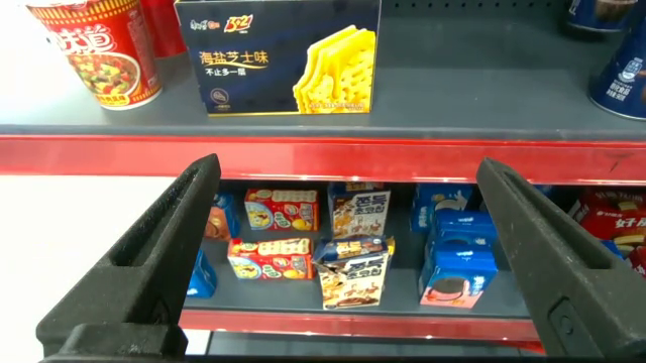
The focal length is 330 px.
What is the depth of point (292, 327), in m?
0.617
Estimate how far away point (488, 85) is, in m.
0.355
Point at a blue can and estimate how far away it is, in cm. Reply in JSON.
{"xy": [618, 91], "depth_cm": 30.7}
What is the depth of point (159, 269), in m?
0.081
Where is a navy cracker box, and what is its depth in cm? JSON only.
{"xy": [284, 53], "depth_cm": 27.7}
